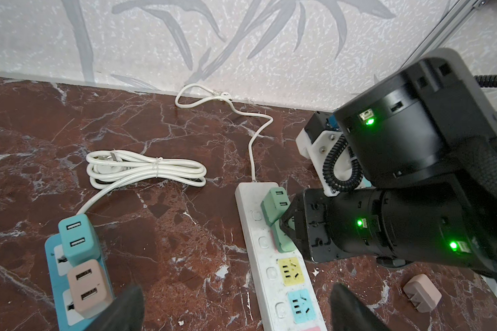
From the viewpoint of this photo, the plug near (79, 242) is 9 inches away.
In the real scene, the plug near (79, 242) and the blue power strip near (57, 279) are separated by 2 inches, point to point.
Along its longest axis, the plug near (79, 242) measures 2 inches.
